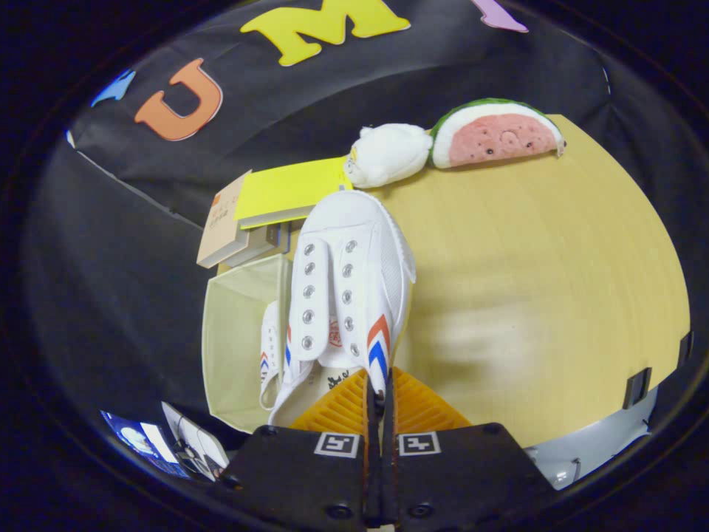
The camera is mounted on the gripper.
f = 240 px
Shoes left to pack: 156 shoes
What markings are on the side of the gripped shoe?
It has red and blue chevron-like stripes on its side.

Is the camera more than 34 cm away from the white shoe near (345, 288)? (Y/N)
N

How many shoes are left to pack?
There are 156 shoes left to pack.

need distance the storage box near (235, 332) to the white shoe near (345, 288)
about 33.1 cm

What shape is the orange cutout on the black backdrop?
It is shaped like the letter U.

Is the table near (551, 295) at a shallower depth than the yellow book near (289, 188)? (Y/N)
Y

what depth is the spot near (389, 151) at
about 38.5 cm

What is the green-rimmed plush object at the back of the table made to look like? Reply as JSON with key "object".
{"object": "watermelon slice"}

